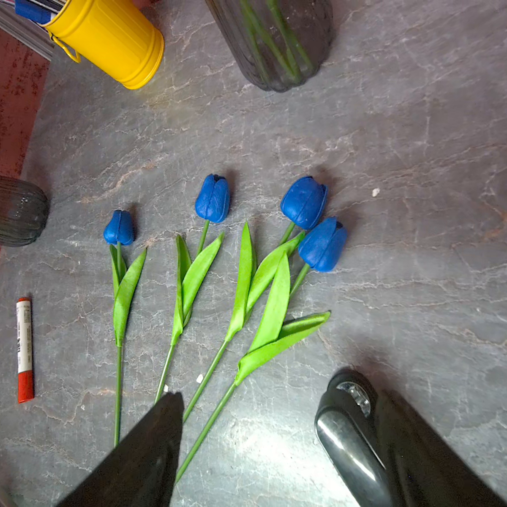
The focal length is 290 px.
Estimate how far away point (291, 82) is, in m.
0.288
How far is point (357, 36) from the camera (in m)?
0.278
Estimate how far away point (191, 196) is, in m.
0.340
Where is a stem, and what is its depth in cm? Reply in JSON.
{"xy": [220, 405], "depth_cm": 26.9}
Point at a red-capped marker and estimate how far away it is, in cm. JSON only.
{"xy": [23, 305], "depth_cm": 44.0}
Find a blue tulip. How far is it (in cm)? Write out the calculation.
Position in the image: (212, 205)
Edges: (207, 219), (222, 176)
Apparent size = √((222 - 207)² + (219 - 176)²) = 46 px
Physical size ≈ 4.4 cm
Depth = focal length × physical size / apparent size = 290 × 4.4 / 46 = 27.7 cm
